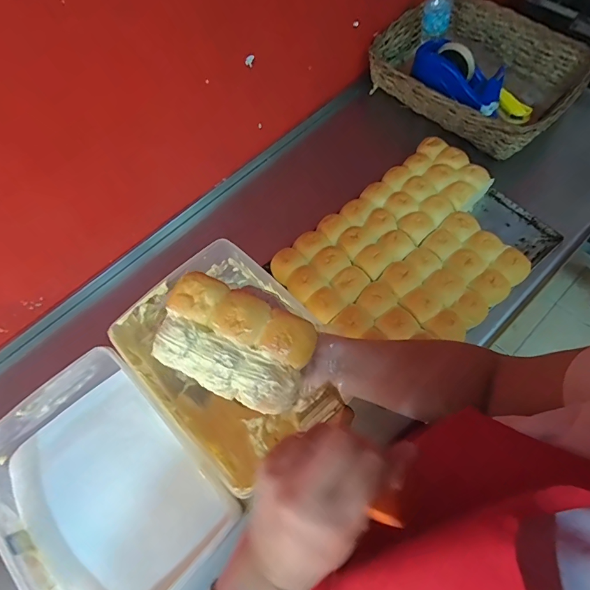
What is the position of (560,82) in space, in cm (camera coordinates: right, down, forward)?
(57.9, -46.1, 84.3)

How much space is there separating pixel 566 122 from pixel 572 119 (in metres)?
0.02

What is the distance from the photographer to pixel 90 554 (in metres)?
0.52

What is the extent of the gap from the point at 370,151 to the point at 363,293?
460 mm

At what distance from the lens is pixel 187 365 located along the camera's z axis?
15.97 inches

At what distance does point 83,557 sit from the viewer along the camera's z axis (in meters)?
0.52

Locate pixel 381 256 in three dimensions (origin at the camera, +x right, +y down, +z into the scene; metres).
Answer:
(0.147, -0.064, 0.661)

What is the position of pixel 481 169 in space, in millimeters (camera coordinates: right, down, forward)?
(347, -232, 720)

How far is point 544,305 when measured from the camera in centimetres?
143.1

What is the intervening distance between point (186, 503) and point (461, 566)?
0.48 meters

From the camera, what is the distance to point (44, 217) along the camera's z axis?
0.65 meters

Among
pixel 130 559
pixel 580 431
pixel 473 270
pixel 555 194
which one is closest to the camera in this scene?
pixel 580 431

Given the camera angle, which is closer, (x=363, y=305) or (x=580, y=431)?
(x=580, y=431)

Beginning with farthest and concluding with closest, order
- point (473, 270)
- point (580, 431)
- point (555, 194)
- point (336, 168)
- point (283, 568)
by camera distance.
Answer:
point (555, 194)
point (336, 168)
point (473, 270)
point (283, 568)
point (580, 431)

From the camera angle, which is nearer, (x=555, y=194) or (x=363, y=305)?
(x=363, y=305)

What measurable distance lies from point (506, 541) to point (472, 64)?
0.87 meters

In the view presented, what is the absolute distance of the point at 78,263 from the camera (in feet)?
2.36

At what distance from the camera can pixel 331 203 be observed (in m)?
0.97

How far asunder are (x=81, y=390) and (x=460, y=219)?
68.8 centimetres

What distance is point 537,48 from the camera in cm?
84.7

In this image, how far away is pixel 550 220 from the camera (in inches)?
46.54

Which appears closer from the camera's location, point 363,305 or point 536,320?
point 363,305

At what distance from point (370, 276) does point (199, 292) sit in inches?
13.57
